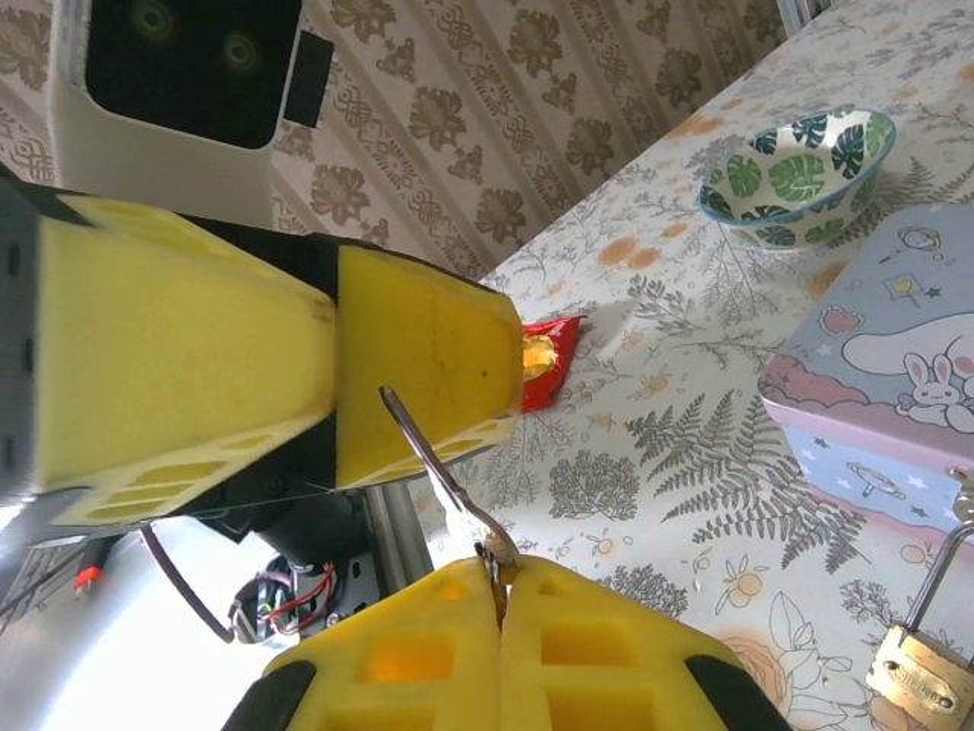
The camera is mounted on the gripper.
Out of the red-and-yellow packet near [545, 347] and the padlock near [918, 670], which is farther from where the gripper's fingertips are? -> red-and-yellow packet
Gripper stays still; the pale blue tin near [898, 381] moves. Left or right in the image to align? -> left
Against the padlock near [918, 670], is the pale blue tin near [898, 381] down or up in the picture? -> up
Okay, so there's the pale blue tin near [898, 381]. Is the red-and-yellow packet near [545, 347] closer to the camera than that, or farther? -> farther
